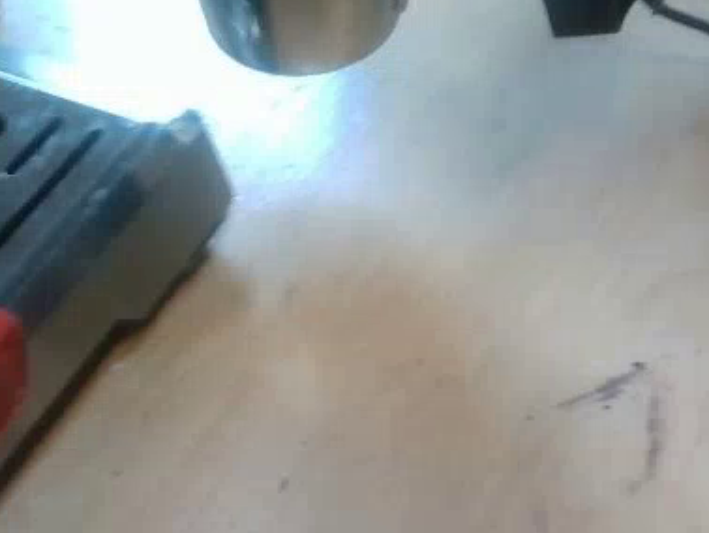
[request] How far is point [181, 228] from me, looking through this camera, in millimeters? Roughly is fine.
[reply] 413 millimetres
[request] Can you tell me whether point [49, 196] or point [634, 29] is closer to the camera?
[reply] point [49, 196]
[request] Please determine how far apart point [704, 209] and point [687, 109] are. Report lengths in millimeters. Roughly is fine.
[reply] 64 millimetres
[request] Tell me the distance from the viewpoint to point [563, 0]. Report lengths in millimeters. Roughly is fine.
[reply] 323 millimetres
